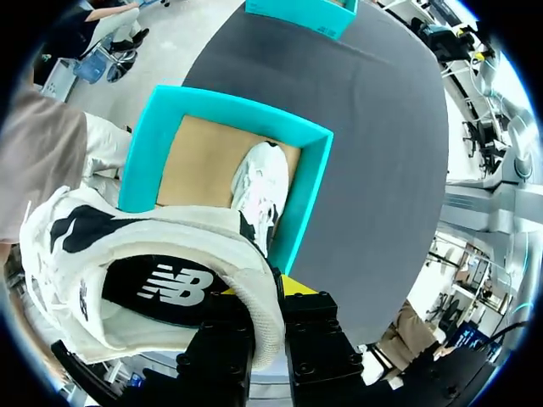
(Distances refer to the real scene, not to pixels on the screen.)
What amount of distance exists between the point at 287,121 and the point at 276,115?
2.1cm

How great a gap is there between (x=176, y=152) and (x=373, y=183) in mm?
486

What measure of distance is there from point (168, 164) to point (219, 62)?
0.280m

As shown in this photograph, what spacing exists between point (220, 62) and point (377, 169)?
0.493m

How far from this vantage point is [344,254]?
0.436 metres

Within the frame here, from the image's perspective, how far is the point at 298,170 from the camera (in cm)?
36.4

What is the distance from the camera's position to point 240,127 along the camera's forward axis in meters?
0.342

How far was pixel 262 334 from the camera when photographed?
0.202 feet

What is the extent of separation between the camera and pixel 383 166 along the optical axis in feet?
1.360

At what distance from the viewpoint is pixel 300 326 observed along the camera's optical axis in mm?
65

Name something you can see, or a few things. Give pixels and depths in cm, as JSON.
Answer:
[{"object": "held shoe", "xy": [153, 246], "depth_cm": 6.9}, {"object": "shoebox", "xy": [307, 204], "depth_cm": 26.0}]

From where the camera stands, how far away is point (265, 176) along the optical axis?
0.291 metres

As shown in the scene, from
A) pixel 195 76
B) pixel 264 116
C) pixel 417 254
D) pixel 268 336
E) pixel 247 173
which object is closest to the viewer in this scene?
pixel 268 336

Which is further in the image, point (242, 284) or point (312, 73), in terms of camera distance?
point (312, 73)

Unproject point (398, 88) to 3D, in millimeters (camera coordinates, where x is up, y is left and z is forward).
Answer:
(404, -435, 387)

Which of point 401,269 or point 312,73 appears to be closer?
point 312,73

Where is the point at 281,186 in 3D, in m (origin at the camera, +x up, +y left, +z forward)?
(0.038, -0.020, 0.319)

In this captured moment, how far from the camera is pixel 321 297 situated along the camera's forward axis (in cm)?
8.0
